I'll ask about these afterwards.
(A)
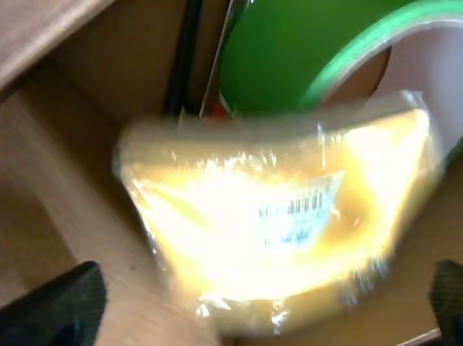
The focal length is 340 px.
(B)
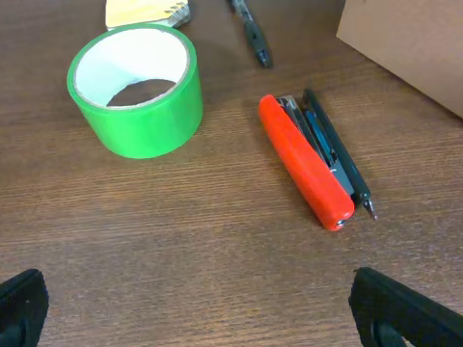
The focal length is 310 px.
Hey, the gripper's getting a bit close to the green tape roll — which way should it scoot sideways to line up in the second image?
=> Left
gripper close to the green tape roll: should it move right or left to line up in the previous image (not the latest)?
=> Right
